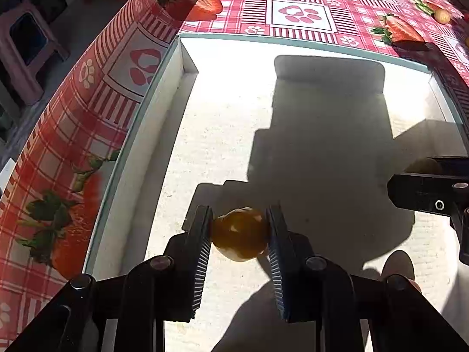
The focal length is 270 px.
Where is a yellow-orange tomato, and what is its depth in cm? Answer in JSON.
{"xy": [240, 232], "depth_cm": 10.4}
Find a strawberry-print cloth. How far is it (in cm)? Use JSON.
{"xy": [77, 136], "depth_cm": 14.1}
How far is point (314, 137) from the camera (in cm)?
16.7
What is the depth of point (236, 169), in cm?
15.5
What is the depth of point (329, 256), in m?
0.125
